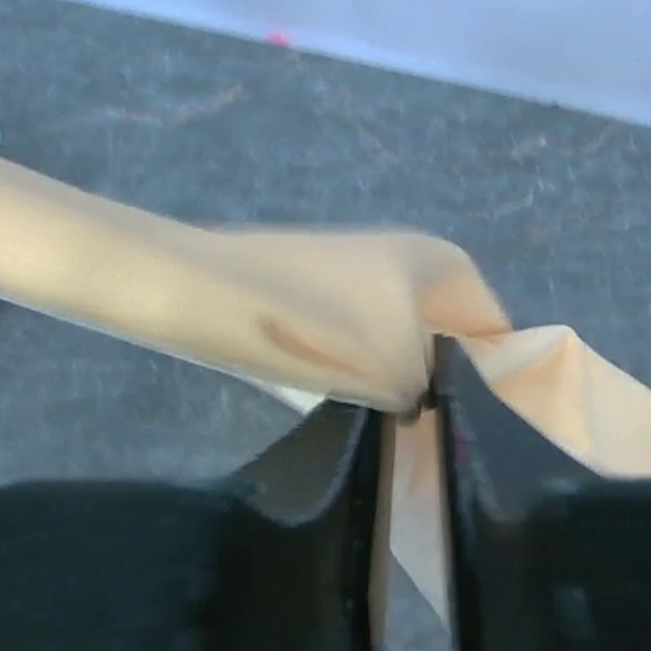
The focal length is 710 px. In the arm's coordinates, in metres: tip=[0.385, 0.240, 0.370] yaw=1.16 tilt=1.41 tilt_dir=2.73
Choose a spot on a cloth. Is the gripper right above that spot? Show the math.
Cloth: pixel (247, 321)
Where the gripper would land: (413, 572)
Error right in the image ≈ -0.029 m
Error up in the image ≈ -0.006 m, after correcting for the viewing angle (in raw pixels, the point is above the landing spot)
Image right, in the arm's axes = (cos(yaw), sin(yaw)) = (cos(1.16), sin(1.16)) = (0.399, 0.917)
Image up, in the arm's axes = (-sin(yaw), cos(yaw)) = (-0.917, 0.399)
Move = error right × image right + error up × image up = -0.029 × (0.399, 0.917) + (-0.006) × (-0.917, 0.399) = (-0.006, -0.029) m
New position = tip + move = (0.385, 0.240) + (-0.006, -0.029) = (0.379, 0.211) m
Length of the move = √((-0.006)² + (-0.029)²) = 0.030 m
Lined up (within 0.02 m)? 0.030 ≥ 0.02, so no
